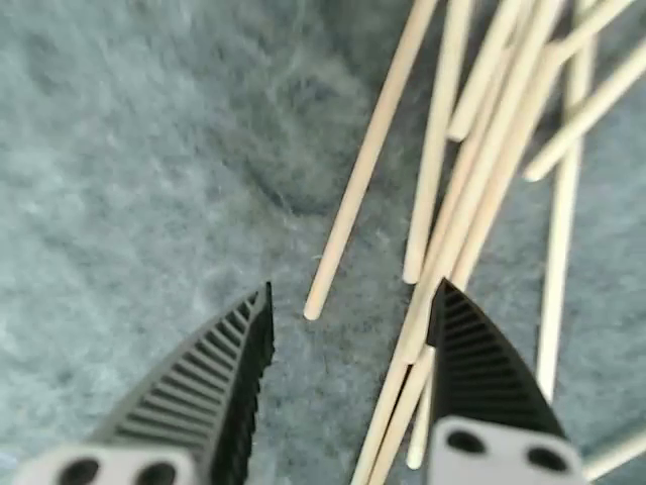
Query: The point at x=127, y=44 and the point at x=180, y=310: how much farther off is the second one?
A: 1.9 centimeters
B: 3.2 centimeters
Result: B
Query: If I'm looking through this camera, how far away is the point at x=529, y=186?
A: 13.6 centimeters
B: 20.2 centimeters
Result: A
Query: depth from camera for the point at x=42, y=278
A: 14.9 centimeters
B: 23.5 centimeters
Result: A
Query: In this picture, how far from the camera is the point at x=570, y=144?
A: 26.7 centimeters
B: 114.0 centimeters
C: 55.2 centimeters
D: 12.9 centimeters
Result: D
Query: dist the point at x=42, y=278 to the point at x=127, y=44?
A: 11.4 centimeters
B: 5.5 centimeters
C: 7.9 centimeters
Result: C
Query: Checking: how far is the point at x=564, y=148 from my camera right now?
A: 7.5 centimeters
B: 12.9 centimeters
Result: B
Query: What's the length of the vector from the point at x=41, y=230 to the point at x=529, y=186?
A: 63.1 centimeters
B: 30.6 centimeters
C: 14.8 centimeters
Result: C
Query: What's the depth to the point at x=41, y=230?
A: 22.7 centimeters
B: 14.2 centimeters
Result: B
